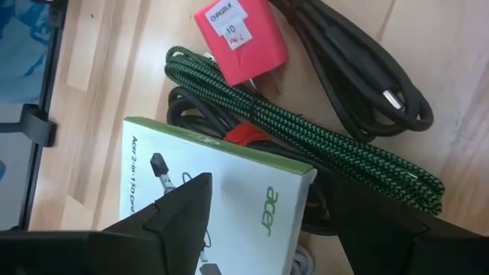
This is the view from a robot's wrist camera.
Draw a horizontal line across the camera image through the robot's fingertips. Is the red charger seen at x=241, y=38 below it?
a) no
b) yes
a
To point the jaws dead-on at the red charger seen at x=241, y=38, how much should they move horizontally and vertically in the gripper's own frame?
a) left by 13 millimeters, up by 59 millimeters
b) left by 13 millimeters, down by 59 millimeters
a
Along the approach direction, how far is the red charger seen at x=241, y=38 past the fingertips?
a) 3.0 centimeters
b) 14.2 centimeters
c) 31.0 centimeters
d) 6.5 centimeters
a
